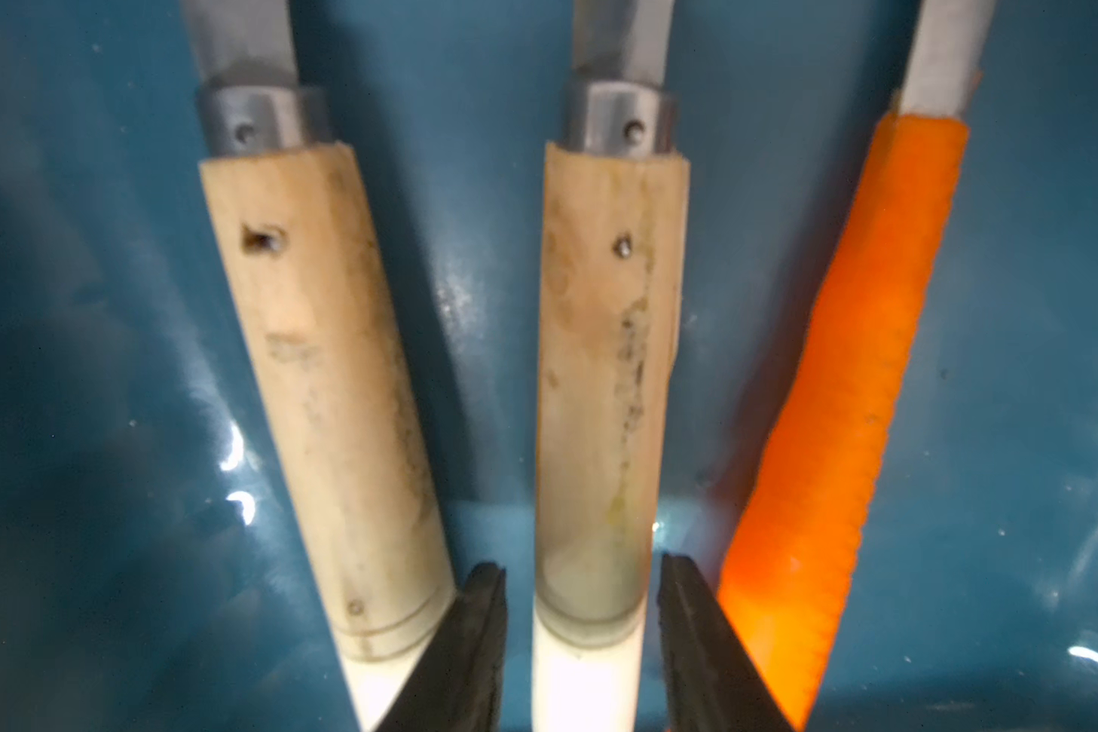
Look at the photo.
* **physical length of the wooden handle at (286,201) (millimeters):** 83
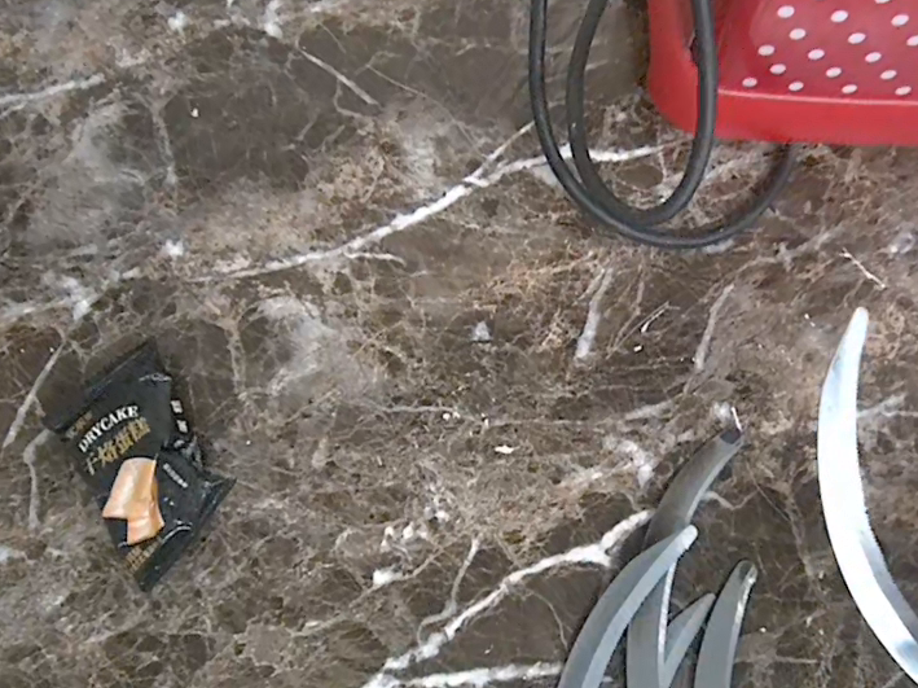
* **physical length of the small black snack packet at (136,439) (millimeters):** 75
